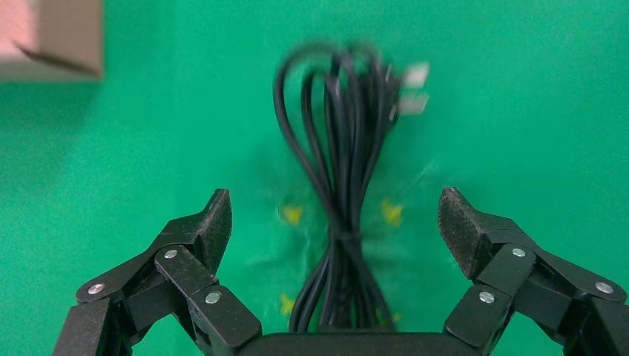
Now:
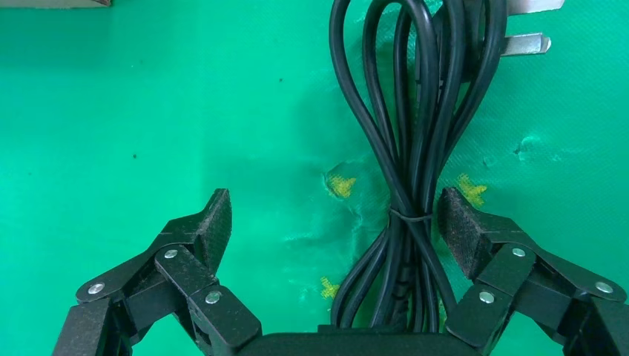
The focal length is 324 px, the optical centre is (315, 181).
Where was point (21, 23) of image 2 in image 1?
[23, 91]
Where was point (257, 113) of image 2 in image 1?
[223, 159]
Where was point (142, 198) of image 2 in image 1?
[123, 235]
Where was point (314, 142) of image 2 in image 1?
[269, 180]
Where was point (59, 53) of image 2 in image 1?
[55, 114]
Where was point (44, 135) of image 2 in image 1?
[33, 183]
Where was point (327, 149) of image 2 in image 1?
[279, 185]
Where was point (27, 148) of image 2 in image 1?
[14, 196]
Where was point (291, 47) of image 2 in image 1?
[249, 108]
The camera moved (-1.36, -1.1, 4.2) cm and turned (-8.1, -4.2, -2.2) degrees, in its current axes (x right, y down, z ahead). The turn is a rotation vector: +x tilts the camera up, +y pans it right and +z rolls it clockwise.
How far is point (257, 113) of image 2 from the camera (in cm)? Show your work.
In image 1: (223, 159)
Lens distortion: small
Without the rotation = (223, 159) rotated by (8.1, 4.2, 2.2) degrees = (248, 110)
Disparity in x = 248 − 257 = -9 px, too small to triangulate
Depth ≈ 17.4 cm
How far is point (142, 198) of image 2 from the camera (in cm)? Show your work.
In image 1: (123, 235)
Lens distortion: small
Without the rotation = (123, 235) rotated by (8.1, 4.2, 2.2) degrees = (155, 181)
Disparity in y = 181 − 198 = -17 px
Pixels from centre = 181 − 181 = 0 px
Depth = (focal length × move down − pixels from centre × move ahead) / disparity = (324 × (-1.1) − 0 × 4.2) / (-17) = (-356.4 − 0) / (-17) = -356.4 / (-17) = 21.0 cm
